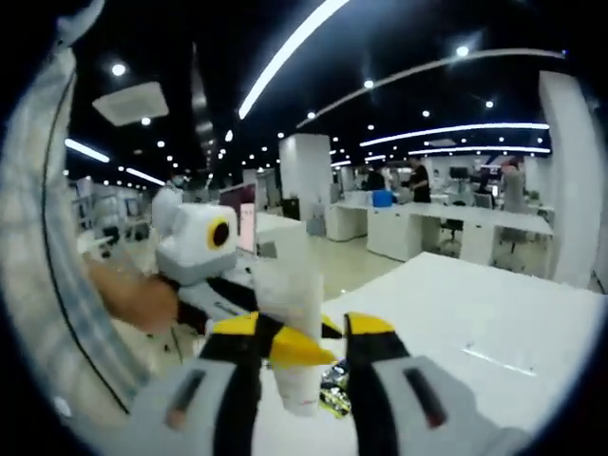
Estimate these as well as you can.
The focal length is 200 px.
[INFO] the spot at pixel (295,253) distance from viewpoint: 2.2 meters.
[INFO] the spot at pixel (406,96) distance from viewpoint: 2.7 meters.
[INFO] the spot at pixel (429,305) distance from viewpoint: 0.5 meters.
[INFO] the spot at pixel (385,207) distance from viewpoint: 2.9 meters.
